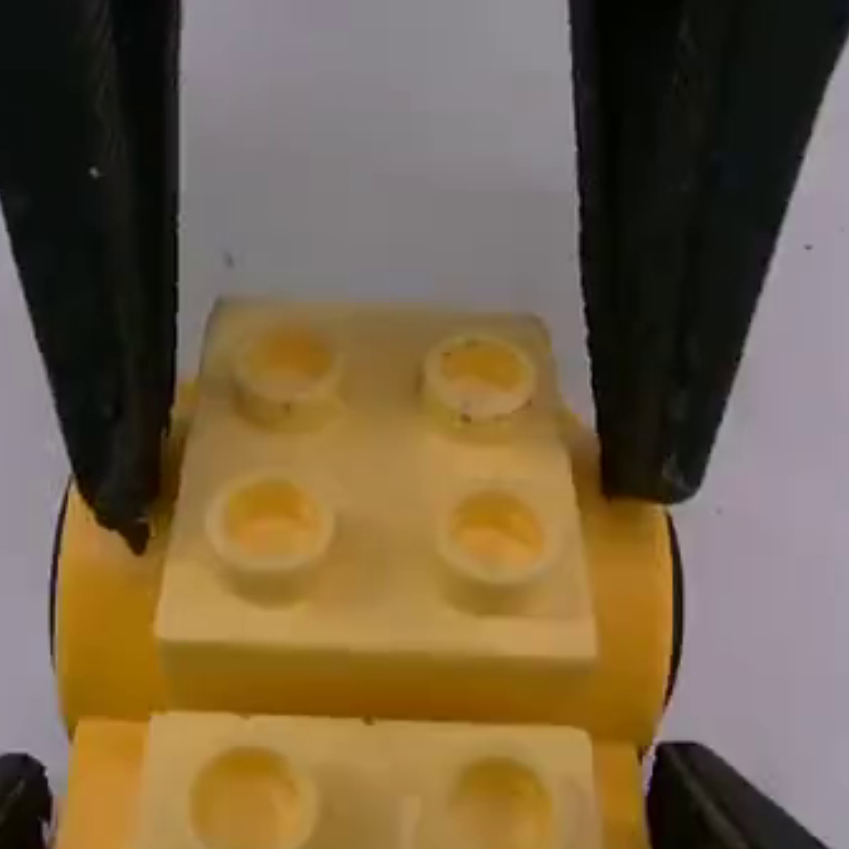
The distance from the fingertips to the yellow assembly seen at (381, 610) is thirty-three millimetres.
